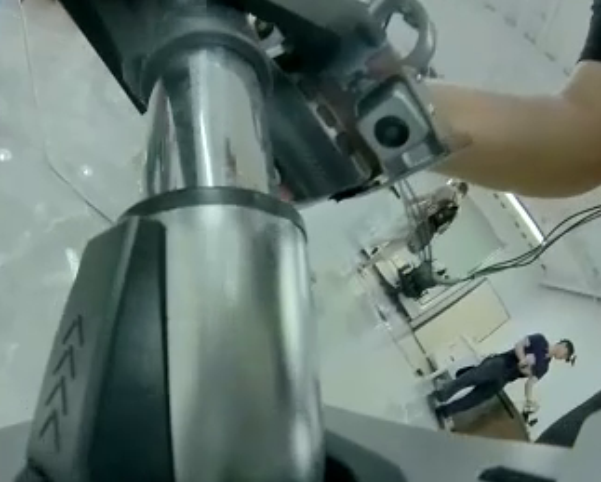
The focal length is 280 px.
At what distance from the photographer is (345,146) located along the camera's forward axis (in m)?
0.169

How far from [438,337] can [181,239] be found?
540.4 cm

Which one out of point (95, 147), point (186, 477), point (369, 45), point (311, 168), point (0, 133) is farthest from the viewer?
point (95, 147)

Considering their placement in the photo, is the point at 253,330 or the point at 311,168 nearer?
the point at 253,330

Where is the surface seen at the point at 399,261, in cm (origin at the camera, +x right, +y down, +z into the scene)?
(176.9, 35.0, 523.4)

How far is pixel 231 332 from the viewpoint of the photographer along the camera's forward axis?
5.8 centimetres

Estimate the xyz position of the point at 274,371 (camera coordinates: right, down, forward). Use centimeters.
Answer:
(-0.5, 2.9, 6.1)

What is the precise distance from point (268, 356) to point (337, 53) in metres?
0.140

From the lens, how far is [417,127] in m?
0.144

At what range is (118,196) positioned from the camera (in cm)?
67.0

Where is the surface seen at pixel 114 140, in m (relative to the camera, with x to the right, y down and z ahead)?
(-0.643, -0.382, 0.839)

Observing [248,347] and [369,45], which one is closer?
[248,347]

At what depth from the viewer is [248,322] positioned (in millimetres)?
60

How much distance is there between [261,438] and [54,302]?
49.3 centimetres

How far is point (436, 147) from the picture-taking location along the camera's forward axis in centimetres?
15.1

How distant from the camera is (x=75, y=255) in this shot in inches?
17.15

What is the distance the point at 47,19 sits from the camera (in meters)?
1.042

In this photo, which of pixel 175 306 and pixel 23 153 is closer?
pixel 175 306

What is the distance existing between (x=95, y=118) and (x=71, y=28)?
1.314 metres

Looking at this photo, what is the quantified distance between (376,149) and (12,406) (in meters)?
0.477

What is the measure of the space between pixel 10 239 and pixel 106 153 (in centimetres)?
53.0

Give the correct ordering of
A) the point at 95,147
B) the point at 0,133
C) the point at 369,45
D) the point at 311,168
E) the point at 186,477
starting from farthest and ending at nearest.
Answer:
the point at 95,147, the point at 0,133, the point at 311,168, the point at 369,45, the point at 186,477

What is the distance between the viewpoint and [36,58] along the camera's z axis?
70.7 cm
